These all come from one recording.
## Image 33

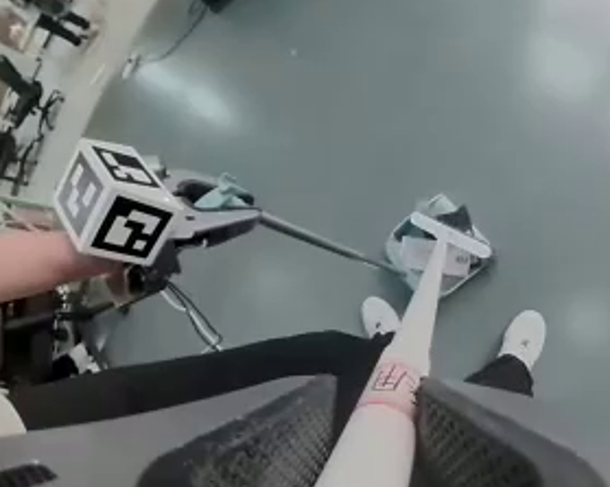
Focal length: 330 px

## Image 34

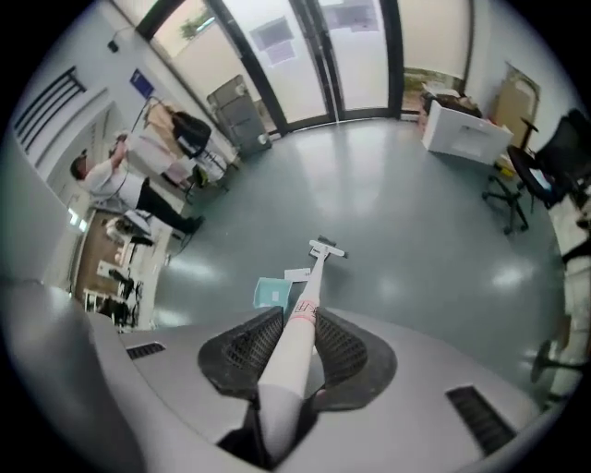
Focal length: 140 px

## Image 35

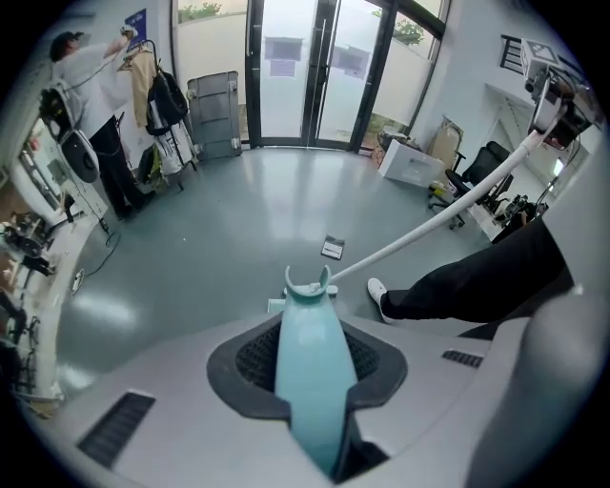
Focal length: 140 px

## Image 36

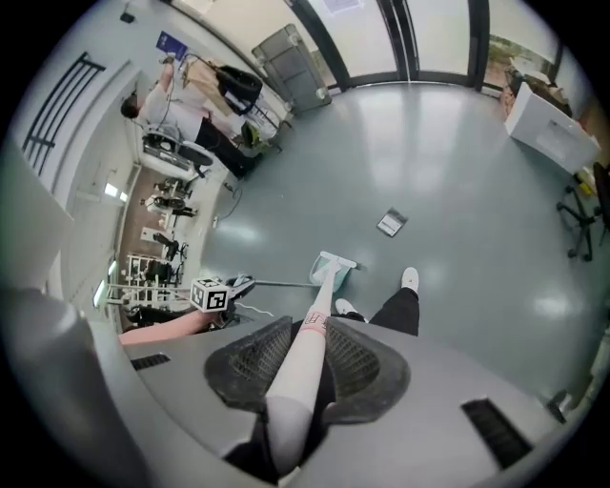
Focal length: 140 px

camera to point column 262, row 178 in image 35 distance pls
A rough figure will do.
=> I'd estimate 141 cm.
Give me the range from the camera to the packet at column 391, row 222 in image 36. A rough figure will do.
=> Around 92 cm.
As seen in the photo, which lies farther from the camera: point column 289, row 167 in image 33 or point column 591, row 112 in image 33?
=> I think point column 289, row 167 in image 33.
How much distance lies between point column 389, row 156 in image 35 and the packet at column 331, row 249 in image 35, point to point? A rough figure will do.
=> The distance is about 179 cm.
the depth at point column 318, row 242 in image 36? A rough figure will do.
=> It's about 117 cm away.
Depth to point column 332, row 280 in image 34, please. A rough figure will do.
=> About 95 cm from the camera.
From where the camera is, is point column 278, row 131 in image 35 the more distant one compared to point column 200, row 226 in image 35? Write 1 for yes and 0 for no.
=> 1
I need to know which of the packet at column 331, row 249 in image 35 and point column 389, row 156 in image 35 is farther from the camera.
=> I'd go with point column 389, row 156 in image 35.
